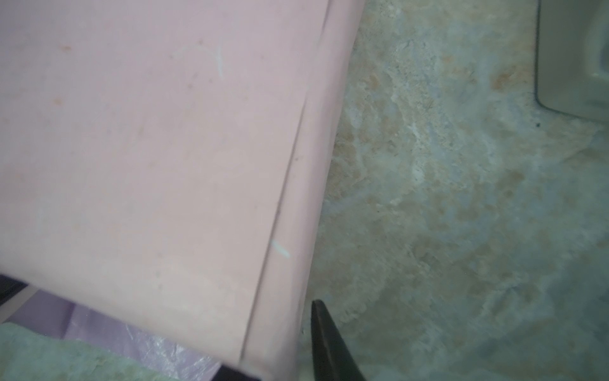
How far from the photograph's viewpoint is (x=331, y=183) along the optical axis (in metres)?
0.136

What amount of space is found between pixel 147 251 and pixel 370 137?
0.428ft

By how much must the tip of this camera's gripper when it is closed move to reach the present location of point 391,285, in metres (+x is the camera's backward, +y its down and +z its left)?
(-0.027, 0.000, -0.060)

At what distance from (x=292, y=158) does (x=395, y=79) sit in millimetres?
127

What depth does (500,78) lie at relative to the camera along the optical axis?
0.137 meters

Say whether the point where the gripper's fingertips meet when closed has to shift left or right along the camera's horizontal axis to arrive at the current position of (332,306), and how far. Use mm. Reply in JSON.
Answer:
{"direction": "right", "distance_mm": 26}

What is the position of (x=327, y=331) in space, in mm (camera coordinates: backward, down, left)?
(-72, 45, -13)

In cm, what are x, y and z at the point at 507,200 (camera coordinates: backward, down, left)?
(-12.4, 0.5, -12.7)

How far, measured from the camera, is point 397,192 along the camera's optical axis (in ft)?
0.429

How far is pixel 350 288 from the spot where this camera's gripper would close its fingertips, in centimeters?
4.7

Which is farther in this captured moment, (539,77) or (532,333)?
(539,77)

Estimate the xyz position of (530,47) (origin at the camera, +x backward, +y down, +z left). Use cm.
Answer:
(-13.9, -8.7, -15.7)

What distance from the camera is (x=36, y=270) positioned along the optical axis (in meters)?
0.067

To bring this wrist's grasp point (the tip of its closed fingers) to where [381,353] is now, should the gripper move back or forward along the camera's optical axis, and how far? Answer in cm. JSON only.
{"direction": "forward", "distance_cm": 2.1}

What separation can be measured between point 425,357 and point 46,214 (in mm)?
175

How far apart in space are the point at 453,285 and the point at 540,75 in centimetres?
13.4

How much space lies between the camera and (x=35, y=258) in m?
0.067

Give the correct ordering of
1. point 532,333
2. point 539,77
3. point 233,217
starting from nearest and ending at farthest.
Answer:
point 233,217
point 532,333
point 539,77

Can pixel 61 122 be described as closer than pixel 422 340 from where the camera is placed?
Yes

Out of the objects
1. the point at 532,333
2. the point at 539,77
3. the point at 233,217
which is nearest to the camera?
the point at 233,217

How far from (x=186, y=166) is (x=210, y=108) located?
0.73 inches

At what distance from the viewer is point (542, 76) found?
0.432 feet

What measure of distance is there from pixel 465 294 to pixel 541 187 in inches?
2.90

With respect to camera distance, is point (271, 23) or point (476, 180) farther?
point (476, 180)

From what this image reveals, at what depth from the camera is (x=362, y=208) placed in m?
0.131

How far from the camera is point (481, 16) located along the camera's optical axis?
14.7cm

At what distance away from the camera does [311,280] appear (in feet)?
0.412
